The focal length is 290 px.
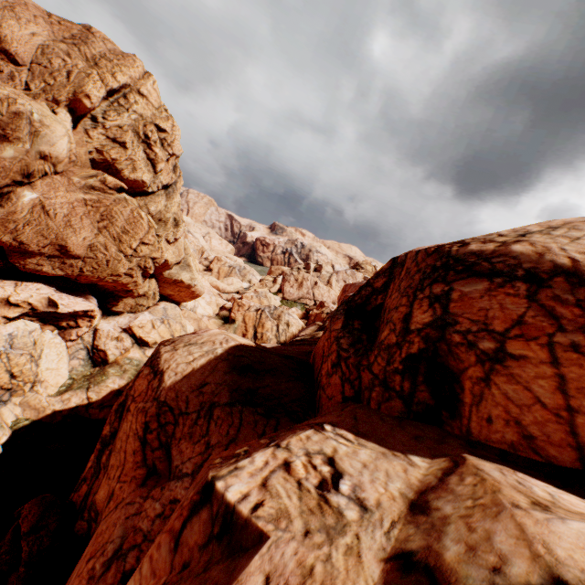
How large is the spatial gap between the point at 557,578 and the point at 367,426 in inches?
176

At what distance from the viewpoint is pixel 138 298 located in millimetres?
35094

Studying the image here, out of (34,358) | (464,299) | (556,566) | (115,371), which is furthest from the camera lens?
(115,371)

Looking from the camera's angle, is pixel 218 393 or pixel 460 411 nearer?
pixel 460 411

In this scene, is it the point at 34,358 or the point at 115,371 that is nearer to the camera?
the point at 34,358

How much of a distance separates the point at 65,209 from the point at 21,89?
10.6m

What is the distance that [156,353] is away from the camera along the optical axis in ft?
55.4

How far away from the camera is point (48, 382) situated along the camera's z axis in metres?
27.1

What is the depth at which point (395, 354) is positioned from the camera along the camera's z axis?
8766 mm

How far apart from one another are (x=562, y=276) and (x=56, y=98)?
114 ft

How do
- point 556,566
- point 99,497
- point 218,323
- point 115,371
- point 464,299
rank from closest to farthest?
point 556,566, point 464,299, point 99,497, point 115,371, point 218,323

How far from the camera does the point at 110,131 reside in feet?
92.2

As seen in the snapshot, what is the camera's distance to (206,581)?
4.20m

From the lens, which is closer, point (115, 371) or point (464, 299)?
point (464, 299)

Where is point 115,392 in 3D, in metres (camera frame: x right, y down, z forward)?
(-16.84, 9.53, 27.84)

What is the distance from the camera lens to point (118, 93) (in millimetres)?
28359

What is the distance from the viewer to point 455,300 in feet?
26.3

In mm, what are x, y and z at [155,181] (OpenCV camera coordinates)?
(-15140, -12304, 32406)

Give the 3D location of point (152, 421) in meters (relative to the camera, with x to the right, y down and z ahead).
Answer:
(-6.19, 5.71, 12.91)

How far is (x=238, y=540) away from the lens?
4.59 m

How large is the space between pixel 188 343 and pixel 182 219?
22721 mm

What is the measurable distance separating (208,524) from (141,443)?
9638 mm

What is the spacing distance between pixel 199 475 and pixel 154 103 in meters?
36.3
